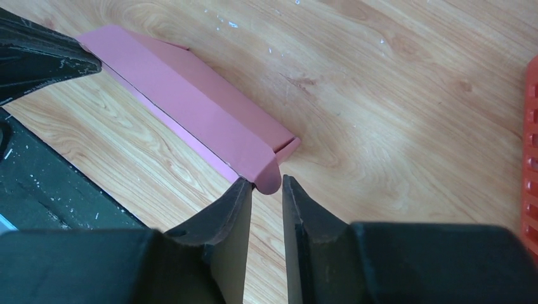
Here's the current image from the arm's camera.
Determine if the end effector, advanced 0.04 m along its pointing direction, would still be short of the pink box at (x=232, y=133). no
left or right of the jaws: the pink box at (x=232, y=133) Left, judging by the image.
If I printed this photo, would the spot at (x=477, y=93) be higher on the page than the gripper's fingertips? Yes.
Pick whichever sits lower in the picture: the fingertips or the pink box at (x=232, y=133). In the picture, the fingertips appear lower than the pink box at (x=232, y=133).
